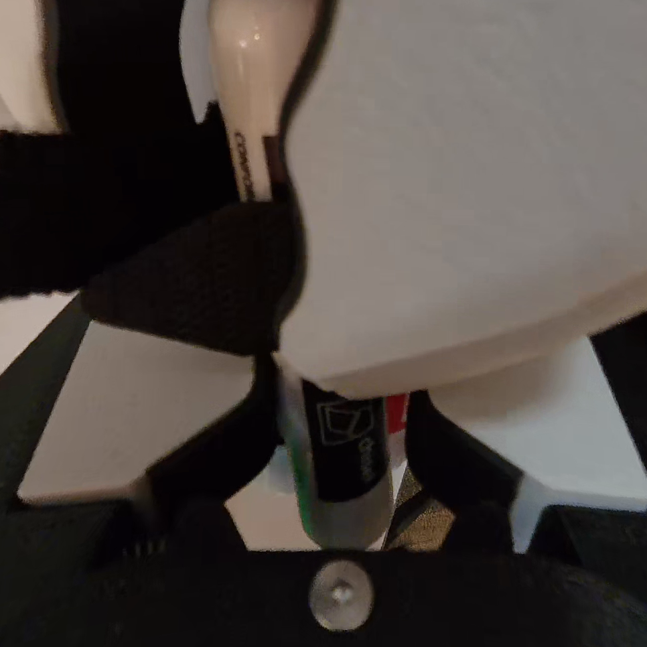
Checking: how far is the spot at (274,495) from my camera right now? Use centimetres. 23.9 centimetres
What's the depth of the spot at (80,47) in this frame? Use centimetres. 4.7 centimetres
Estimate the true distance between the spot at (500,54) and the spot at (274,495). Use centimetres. 23.1 centimetres
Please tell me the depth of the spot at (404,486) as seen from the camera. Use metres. 0.237 metres
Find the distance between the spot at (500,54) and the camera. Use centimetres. 2.4 centimetres
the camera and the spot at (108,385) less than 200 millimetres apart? yes
